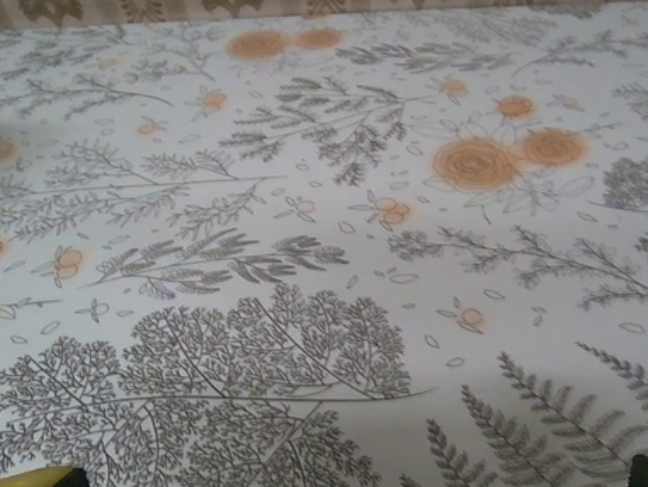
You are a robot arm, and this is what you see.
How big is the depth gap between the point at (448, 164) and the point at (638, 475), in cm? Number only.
18.3

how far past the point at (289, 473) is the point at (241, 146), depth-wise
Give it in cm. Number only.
12.4

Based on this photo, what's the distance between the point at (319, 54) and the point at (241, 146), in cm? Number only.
10.1

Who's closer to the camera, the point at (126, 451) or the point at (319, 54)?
point at (126, 451)

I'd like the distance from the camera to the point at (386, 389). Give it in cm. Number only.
18.8

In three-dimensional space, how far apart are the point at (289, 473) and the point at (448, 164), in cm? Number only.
16.5

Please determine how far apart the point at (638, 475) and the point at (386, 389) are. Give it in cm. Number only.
10.7

